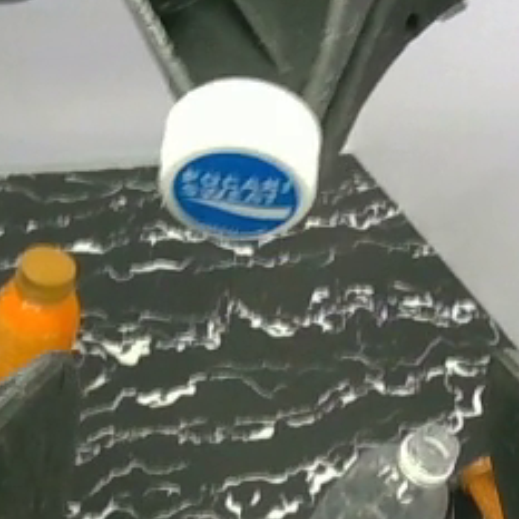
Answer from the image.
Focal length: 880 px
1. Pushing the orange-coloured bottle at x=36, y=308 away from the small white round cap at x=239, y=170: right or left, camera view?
left
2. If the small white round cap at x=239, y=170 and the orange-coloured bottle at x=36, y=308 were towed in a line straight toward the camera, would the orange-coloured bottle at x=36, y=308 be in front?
no
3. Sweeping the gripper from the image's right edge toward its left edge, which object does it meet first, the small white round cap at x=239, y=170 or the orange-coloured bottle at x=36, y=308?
the small white round cap
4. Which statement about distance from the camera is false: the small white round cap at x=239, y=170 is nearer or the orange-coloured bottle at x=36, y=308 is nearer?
the orange-coloured bottle is nearer
